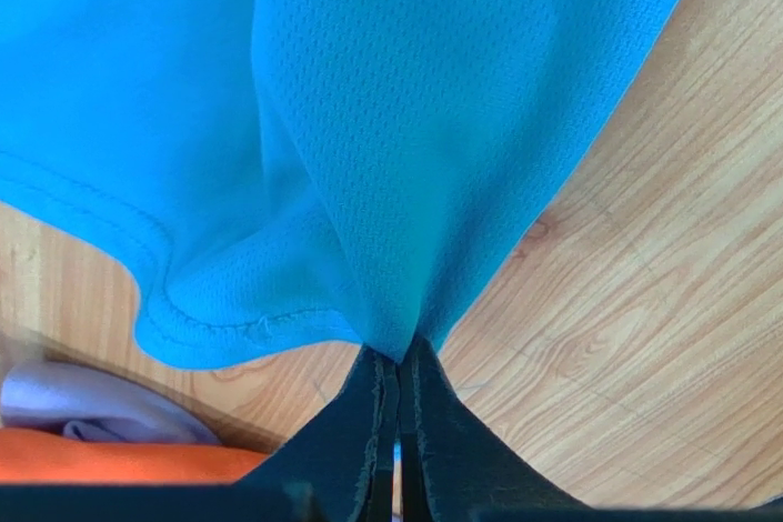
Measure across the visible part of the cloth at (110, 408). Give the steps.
Real span: about 7.3 cm
Edge pixels: (1, 387), (208, 427)
Apparent span = sqrt((208 - 1)^2 + (427 - 387)^2) = 211 px
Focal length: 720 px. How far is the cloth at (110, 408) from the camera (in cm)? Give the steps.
Distance = focal length * real span / apparent span = 720 * 7.3 / 211 = 24.9 cm
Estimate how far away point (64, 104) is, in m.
0.17
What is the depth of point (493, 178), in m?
0.14
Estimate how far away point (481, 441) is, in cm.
9.0
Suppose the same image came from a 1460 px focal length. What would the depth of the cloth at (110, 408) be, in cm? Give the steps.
Distance = focal length * real span / apparent span = 1460 * 7.3 / 211 = 50.5 cm
